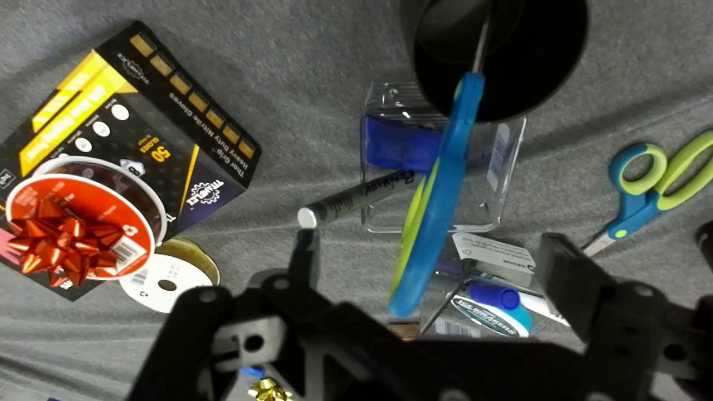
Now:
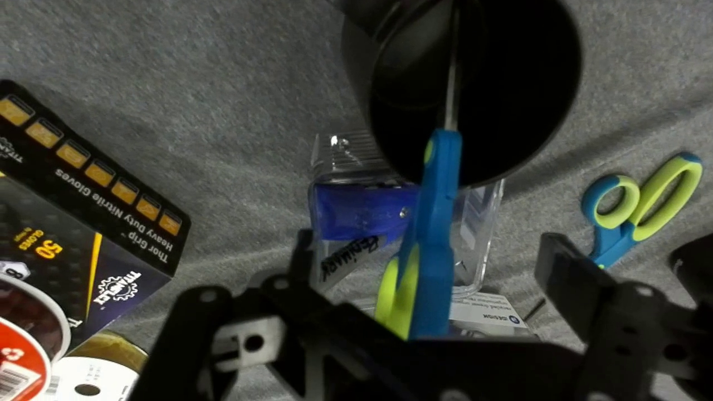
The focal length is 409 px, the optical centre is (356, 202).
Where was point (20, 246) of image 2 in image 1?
[141, 149]
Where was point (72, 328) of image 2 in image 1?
[168, 223]
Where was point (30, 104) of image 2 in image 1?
[153, 41]
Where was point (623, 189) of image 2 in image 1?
[651, 158]
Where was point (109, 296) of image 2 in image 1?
[198, 199]
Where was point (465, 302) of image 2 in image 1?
[488, 248]
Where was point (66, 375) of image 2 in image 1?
[153, 270]
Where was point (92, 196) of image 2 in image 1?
[193, 117]
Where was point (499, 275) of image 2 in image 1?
[524, 230]
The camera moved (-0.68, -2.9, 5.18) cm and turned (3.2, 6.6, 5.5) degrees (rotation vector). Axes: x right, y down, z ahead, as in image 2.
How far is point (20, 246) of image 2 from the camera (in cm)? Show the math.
In image 1: (141, 149)
Lens distortion: small
Corrected for the turn = (141, 149) rotated by (-3.2, -6.6, -5.5) degrees = (75, 194)
Shift in x = 75 - 20 = 55 px
Pixels from centre = 75 - 356 = -281 px
Depth = (focal length * move right - pixels from centre * move ahead) / shift = (409 * (-0.68) - (-281) * 5.18) / 55 = (-278.12 - (-1455.58)) / 55 = 1177.46 / 55 = 21.4 cm
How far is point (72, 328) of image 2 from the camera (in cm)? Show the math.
In image 1: (168, 223)
Lens distortion: small
Corrected for the turn = (168, 223) rotated by (-3.2, -6.6, -5.5) degrees = (110, 270)
Shift in y = 270 - 328 = -58 px
Pixels from centre = 270 - 202 = 68 px
Depth = (focal length * move down - pixels from centre * move ahead) / shift = (409 * (-2.9) - 68 * 5.18) / (-58) = (-1186.1 - 352.24) / (-58) = -1538.34 / (-58) = 26.5 cm
